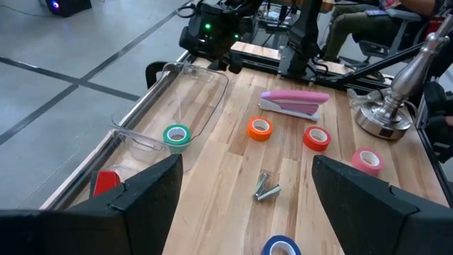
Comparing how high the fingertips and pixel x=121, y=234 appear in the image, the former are higher.
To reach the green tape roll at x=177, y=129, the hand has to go left.
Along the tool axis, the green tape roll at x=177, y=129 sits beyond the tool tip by 405 millimetres.
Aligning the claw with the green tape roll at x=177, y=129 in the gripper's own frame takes 130 millimetres left and 128 millimetres down.
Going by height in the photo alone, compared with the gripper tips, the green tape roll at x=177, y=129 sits higher.
